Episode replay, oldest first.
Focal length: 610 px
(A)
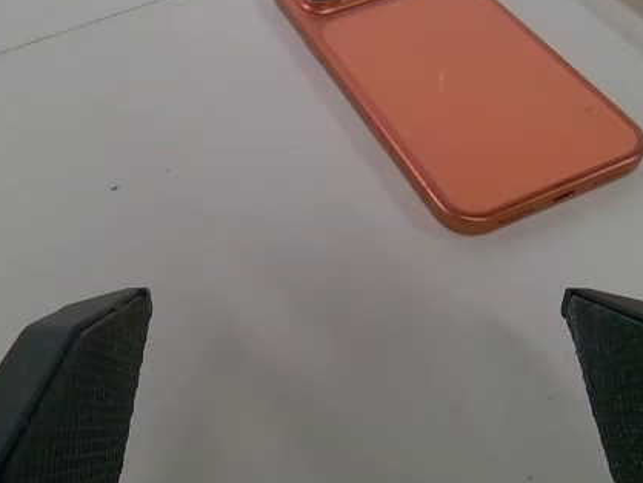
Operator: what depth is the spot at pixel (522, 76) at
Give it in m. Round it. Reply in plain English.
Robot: About 0.21 metres from the camera.
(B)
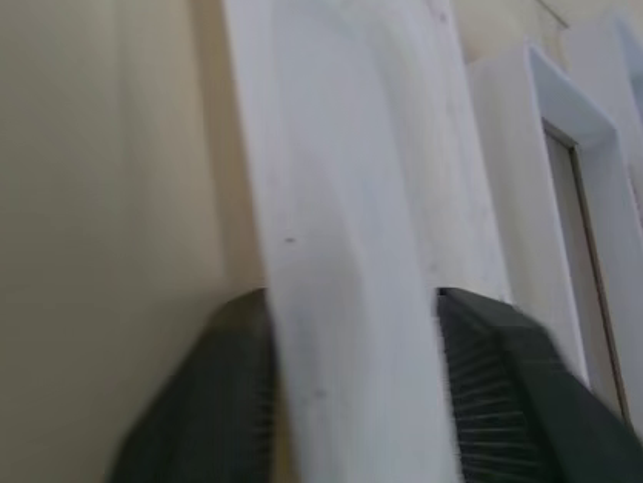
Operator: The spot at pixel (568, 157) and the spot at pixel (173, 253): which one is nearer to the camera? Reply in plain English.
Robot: The spot at pixel (173, 253) sits closer.
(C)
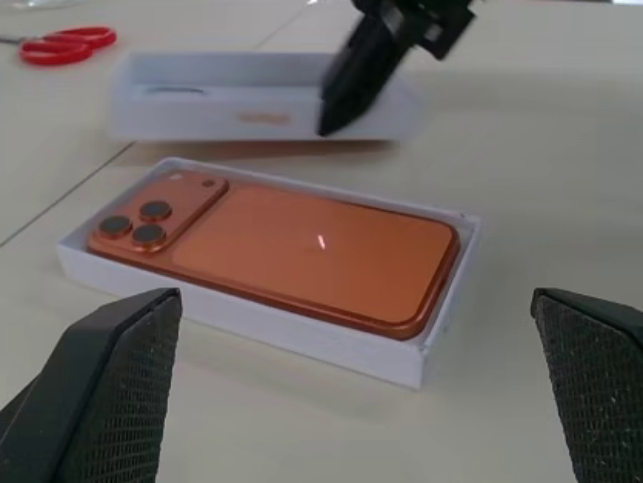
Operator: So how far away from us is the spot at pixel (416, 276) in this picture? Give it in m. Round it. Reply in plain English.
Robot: Close to 0.25 metres.
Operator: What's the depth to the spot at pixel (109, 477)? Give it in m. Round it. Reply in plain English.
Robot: Depth: 0.07 metres.
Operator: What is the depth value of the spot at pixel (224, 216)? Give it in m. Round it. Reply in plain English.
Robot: Estimated at 0.30 metres.
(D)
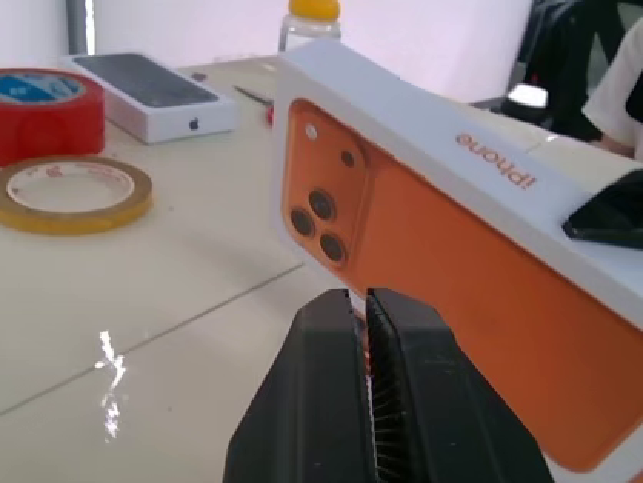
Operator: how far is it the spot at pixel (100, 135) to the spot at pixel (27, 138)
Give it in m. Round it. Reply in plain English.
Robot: That's roughly 0.06 metres.
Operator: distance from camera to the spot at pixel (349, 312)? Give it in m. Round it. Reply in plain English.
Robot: 0.09 metres.
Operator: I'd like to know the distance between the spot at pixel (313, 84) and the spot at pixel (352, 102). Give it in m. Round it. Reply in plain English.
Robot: It comes to 0.02 metres.
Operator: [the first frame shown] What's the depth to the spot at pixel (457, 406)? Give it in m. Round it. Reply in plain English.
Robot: I'd say 0.14 metres.
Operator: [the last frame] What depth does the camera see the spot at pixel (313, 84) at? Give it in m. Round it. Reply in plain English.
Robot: It's about 0.22 metres away.
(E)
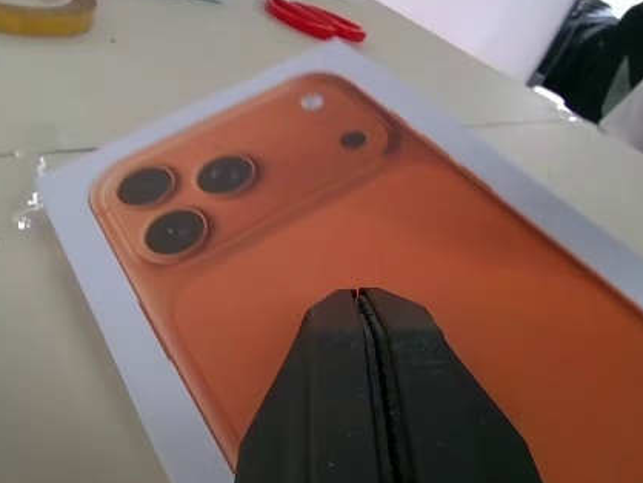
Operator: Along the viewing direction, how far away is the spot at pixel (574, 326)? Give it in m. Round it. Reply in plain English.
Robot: About 0.11 metres.
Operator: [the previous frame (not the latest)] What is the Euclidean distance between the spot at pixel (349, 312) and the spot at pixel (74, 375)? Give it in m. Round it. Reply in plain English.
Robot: ~0.22 metres
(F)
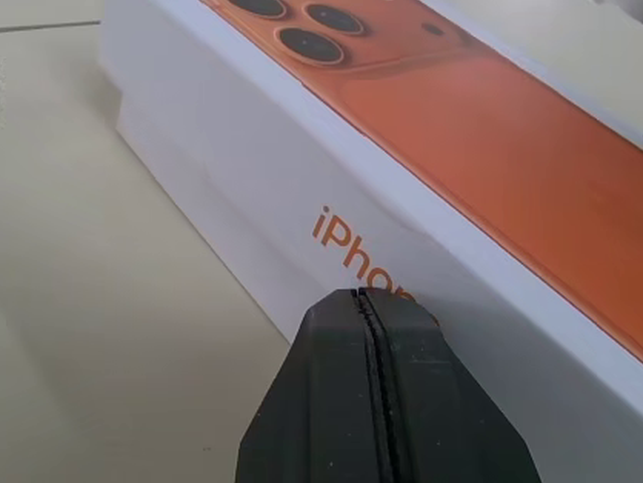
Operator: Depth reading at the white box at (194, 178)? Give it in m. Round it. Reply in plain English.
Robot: It's 0.13 metres away.
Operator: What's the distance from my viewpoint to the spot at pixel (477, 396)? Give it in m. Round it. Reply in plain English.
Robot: Somewhere near 0.07 metres.
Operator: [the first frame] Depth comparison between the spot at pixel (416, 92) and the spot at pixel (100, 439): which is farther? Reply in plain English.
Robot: It's the spot at pixel (416, 92).
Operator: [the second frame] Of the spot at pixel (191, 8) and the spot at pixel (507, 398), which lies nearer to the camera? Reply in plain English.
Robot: Closer: the spot at pixel (507, 398)
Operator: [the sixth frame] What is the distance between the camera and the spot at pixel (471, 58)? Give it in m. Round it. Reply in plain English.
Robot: Depth: 0.16 metres.
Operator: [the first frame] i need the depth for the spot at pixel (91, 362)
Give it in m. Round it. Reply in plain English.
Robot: 0.08 metres.
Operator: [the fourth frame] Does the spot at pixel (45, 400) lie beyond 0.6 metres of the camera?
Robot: No
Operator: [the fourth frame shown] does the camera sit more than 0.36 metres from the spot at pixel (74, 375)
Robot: No
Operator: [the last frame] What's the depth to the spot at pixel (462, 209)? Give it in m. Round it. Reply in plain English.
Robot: 0.10 metres or so.
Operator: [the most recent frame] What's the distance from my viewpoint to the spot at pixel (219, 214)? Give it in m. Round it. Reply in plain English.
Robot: Somewhere near 0.13 metres.
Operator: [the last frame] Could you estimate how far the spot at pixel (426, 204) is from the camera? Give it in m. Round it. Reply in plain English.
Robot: Roughly 0.10 metres.
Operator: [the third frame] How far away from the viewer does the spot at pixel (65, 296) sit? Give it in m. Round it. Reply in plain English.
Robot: It's 0.27 metres away.
